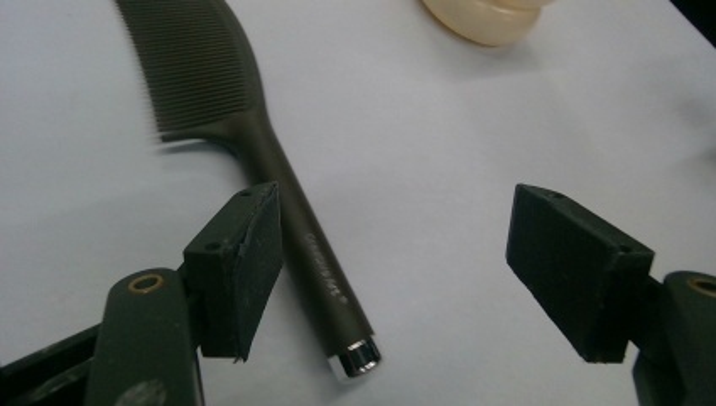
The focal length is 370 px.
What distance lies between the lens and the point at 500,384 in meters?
0.162

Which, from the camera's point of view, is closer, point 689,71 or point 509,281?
point 509,281

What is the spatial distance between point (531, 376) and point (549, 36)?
0.287 m

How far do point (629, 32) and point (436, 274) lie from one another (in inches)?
15.24

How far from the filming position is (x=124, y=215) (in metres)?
0.135

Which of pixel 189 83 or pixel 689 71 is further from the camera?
pixel 689 71

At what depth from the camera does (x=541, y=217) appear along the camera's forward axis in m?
0.089

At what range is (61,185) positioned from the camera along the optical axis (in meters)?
0.132

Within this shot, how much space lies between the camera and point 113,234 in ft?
0.431

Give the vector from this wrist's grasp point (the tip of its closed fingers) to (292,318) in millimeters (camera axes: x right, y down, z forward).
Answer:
(-35, 43, 30)

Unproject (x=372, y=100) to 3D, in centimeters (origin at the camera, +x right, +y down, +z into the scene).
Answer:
(0.8, -5.8, 20.8)

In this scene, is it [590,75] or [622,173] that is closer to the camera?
[622,173]

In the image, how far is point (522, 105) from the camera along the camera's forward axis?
0.851 feet

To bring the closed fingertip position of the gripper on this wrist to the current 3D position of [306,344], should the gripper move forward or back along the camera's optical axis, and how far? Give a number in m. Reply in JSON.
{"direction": "forward", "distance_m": 0.028}

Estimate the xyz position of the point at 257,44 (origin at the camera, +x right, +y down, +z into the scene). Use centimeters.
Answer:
(-5.4, -8.5, 19.5)

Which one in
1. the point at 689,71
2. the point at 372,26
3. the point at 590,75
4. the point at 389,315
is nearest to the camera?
the point at 389,315

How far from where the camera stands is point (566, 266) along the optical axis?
3.16 inches

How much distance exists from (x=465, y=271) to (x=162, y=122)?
154 millimetres

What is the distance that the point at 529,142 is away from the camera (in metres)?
0.244

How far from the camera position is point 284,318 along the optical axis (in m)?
0.140

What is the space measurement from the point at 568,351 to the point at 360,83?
0.179m

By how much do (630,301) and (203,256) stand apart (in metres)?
0.081

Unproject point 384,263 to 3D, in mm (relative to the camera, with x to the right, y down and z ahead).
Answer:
(12, 27, 167)

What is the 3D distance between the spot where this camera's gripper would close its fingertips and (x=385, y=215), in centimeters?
6.6

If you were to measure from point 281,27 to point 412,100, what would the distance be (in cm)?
8.6

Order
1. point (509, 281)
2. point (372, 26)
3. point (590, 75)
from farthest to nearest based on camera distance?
point (590, 75) > point (372, 26) > point (509, 281)

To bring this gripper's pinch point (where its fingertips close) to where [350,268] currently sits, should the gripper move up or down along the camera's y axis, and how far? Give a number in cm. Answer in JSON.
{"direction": "down", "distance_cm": 2.6}
